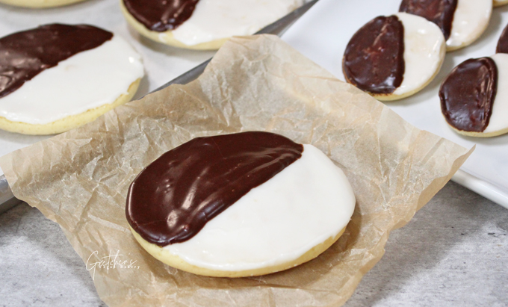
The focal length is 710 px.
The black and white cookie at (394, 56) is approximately 59 mm in width.
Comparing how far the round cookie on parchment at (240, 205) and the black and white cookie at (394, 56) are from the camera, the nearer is the round cookie on parchment.
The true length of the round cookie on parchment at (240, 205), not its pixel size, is 104 mm.
